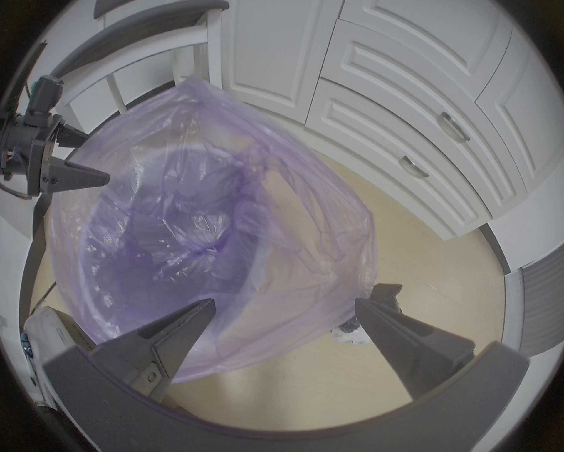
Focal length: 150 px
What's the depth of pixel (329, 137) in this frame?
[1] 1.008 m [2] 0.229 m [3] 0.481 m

3

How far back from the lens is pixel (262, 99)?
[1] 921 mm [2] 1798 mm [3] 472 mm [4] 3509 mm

3

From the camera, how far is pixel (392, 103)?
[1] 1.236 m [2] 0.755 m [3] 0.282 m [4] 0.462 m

3

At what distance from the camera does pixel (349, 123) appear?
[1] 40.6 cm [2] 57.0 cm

1

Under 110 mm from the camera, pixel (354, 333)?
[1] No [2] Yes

1

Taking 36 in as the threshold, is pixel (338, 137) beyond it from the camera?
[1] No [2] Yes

1

